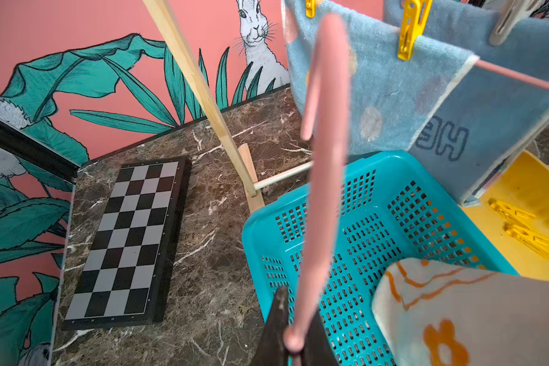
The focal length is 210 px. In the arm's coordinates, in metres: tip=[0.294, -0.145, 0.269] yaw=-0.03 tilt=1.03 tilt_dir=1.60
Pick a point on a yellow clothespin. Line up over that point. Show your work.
Yellow clothespin: at (411, 23)
Where the gripper would land: (304, 309)
Error right in the image ≈ 0.107 m
Error up in the image ≈ 0.190 m
Image right, in the arm's axes = (cos(yaw), sin(yaw)) = (cos(-0.03), sin(-0.03)) = (1.000, -0.030)
Image up, in the arm's axes = (-sin(yaw), cos(yaw)) = (0.030, 1.000)
Move = error right × image right + error up × image up = 0.107 × (1.000, -0.030) + 0.190 × (0.030, 1.000) = (0.113, 0.187) m
Target = tip + move = (0.294, -0.145) + (0.113, 0.187) = (0.407, 0.042) m
Distance to move = √(0.113² + 0.187²) = 0.218 m
Lined up before moving (within 0.02 m)? 0.218 ≥ 0.02, so no
